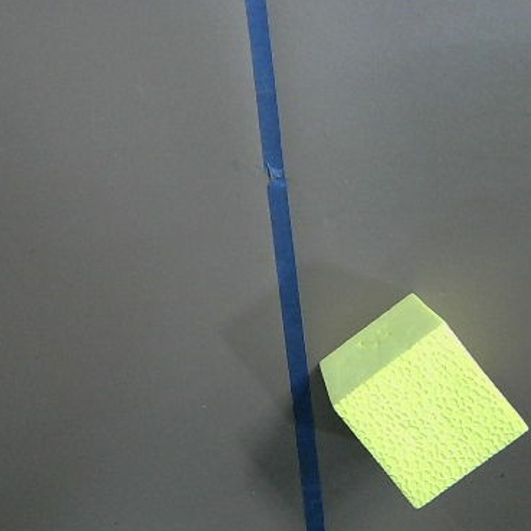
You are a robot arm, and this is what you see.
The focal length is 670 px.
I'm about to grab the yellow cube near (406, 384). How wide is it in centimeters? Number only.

8.1

